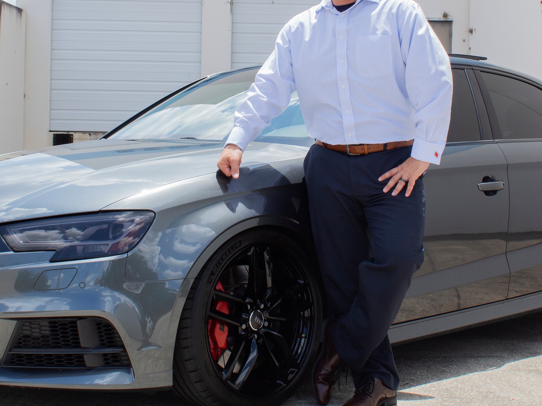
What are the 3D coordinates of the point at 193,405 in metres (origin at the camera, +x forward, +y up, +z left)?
(2.77, -0.79, 0.30)

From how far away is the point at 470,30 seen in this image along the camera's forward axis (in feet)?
40.7

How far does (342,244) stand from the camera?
2.70 m

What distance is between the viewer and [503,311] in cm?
349

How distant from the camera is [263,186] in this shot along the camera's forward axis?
8.79 feet

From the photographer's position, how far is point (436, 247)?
3.08 meters

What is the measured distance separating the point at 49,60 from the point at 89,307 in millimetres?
10892

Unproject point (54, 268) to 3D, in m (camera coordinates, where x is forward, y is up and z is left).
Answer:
(2.28, -0.21, 0.70)

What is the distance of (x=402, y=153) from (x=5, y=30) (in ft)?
33.9

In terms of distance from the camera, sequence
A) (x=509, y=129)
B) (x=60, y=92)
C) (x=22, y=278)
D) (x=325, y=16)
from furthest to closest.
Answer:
(x=60, y=92) > (x=509, y=129) > (x=325, y=16) > (x=22, y=278)

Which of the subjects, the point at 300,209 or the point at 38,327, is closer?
the point at 38,327

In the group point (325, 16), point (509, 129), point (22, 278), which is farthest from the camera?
point (509, 129)

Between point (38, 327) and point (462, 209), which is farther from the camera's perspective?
point (462, 209)

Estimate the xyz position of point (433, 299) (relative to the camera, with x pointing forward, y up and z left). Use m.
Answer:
(3.13, -0.43, -0.72)

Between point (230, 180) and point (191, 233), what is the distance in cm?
29

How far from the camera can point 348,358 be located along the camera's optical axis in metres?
2.71

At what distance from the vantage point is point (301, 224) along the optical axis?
278cm

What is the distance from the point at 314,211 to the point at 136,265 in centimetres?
76

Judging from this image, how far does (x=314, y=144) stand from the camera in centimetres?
280

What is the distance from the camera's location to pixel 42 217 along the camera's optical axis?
233 centimetres

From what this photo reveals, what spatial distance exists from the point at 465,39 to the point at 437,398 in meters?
10.6

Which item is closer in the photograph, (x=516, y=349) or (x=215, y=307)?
(x=215, y=307)

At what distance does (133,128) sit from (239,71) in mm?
659
